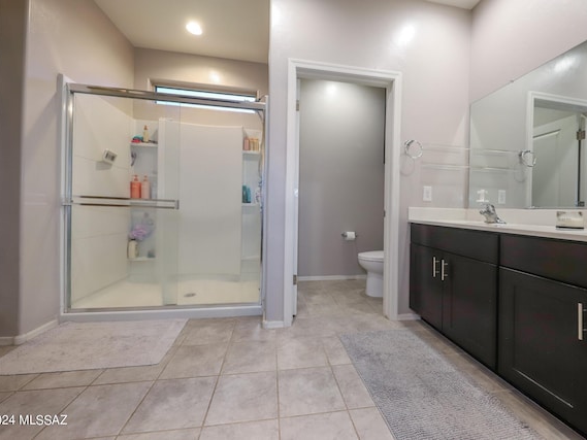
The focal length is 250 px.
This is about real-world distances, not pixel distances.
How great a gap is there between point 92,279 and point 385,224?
2.54 meters

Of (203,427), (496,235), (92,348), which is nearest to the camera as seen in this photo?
(203,427)

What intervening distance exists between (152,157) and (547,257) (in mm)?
2849

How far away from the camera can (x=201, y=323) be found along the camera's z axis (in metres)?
1.98

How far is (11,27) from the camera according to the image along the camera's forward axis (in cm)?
164

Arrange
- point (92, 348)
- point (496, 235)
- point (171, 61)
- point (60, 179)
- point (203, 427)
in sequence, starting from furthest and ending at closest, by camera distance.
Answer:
point (171, 61) > point (60, 179) > point (92, 348) > point (496, 235) > point (203, 427)

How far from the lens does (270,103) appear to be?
1827mm

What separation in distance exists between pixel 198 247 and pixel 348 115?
238cm

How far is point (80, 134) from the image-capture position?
2.13 m

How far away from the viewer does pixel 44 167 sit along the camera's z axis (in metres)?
1.83

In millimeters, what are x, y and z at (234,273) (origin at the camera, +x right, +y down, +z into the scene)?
(-570, 533, 2500)

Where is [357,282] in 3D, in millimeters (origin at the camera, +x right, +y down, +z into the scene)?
(800, 773, 3002)

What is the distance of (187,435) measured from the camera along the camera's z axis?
96cm

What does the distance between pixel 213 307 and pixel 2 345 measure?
48.1 inches

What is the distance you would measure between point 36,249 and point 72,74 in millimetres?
1400

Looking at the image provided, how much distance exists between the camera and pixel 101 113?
2274 millimetres

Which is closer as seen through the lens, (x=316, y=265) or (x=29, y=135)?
(x=29, y=135)

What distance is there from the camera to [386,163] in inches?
79.2

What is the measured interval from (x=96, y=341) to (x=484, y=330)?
7.71 ft

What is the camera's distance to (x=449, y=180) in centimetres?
199

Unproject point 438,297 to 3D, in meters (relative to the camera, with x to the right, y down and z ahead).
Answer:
(0.99, 0.52, 1.62)

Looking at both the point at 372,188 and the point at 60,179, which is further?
the point at 372,188

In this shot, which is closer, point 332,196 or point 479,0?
point 479,0
